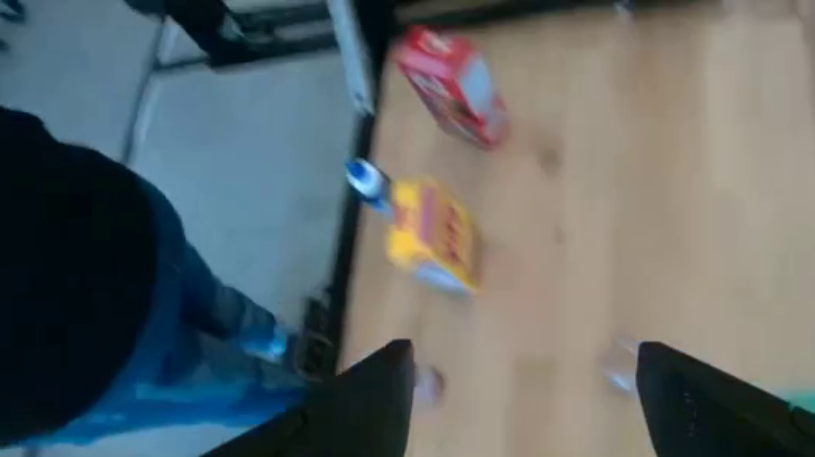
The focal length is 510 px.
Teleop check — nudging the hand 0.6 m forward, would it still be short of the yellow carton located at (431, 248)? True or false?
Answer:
False.
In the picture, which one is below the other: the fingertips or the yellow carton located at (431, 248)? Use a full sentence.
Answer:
In the picture, the fingertips are below the yellow carton located at (431, 248).
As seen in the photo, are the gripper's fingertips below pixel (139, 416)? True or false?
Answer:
False.
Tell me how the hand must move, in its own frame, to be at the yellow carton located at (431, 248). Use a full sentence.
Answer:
It's 53 mm to the left, 69 mm down and 303 mm forward in the gripper's frame.
